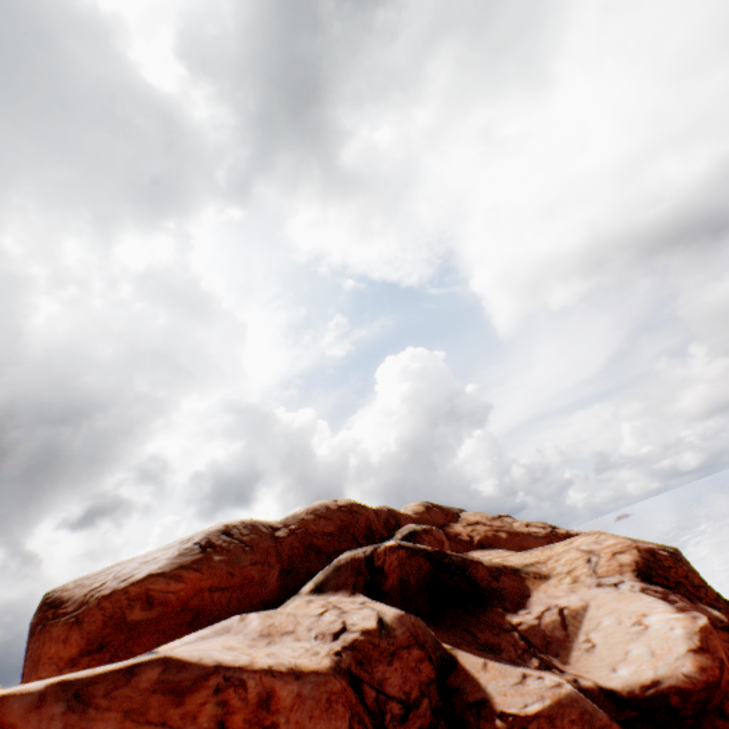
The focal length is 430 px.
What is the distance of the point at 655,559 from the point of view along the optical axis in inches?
879

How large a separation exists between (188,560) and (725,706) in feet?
71.9

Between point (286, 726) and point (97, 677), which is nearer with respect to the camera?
point (97, 677)

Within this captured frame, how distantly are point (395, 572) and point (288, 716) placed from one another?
10663 millimetres

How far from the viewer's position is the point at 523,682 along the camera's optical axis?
1426 centimetres

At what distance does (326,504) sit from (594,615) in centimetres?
1615

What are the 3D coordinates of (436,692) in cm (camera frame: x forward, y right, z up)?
(1467, 239, -1127)

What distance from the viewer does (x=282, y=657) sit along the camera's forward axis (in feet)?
44.9

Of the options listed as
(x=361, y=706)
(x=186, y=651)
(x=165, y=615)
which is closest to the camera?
(x=186, y=651)

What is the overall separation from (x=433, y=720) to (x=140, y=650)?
535 inches

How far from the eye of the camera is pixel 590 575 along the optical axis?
879 inches

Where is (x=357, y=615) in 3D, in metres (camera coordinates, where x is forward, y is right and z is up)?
(16.91, -0.34, -10.07)

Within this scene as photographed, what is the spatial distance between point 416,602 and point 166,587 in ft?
38.8

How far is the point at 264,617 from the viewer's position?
678 inches

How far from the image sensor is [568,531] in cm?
3858

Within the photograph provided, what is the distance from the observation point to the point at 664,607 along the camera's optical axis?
57.4 feet

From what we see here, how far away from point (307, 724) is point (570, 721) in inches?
308

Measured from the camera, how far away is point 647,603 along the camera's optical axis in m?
18.1

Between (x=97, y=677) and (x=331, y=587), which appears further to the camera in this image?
(x=331, y=587)

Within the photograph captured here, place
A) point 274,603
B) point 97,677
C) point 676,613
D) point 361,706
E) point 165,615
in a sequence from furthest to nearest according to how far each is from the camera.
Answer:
point 274,603, point 165,615, point 676,613, point 361,706, point 97,677

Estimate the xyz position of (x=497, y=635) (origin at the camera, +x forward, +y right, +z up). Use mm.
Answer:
(18130, 5509, -11518)

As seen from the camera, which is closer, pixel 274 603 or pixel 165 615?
pixel 165 615

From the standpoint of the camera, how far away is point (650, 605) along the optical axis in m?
17.9
